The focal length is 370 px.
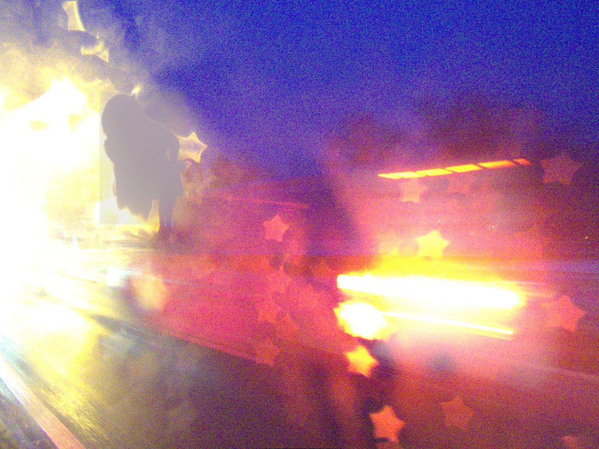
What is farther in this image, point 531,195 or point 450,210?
point 450,210

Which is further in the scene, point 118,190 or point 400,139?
point 118,190

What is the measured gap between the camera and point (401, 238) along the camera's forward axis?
2.48m

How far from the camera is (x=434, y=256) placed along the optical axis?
2.30m

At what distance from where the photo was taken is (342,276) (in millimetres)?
2731

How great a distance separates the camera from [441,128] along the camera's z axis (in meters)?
2.27

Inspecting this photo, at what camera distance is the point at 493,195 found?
2.14 meters

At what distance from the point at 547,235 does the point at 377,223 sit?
0.98m

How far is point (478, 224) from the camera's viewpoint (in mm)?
2156

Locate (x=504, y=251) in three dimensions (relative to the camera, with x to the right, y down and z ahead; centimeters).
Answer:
(112, 14, 204)

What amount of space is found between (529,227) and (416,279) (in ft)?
2.28

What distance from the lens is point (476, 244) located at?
2.14 metres

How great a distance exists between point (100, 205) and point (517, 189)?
74.7 m

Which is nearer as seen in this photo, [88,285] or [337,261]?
[337,261]

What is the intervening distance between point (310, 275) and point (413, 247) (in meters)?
0.87

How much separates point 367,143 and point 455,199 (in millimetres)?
748

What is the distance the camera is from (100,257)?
2679cm

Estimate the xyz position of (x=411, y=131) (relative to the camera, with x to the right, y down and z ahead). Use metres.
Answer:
(0.72, -0.58, 2.38)

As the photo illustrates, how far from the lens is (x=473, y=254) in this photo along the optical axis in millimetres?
2156

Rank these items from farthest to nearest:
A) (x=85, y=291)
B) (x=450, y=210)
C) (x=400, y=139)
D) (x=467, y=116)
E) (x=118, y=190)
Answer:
(x=118, y=190)
(x=85, y=291)
(x=400, y=139)
(x=450, y=210)
(x=467, y=116)

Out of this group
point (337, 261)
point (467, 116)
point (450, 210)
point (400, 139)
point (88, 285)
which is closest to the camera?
point (467, 116)

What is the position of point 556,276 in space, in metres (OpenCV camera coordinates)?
(1.29, 0.25, 1.85)

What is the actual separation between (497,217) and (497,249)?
0.62 feet
